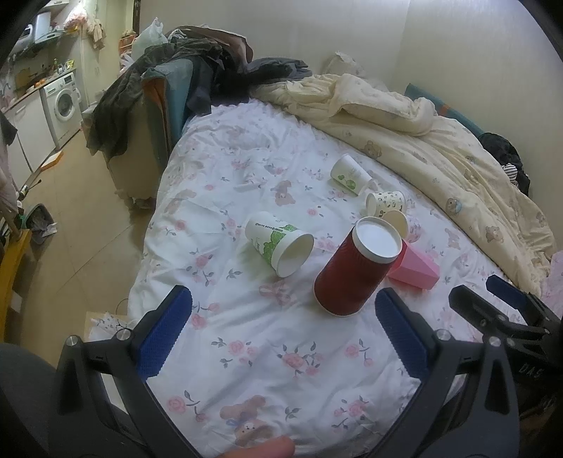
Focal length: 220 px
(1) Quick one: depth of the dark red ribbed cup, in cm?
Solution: 22.6 cm
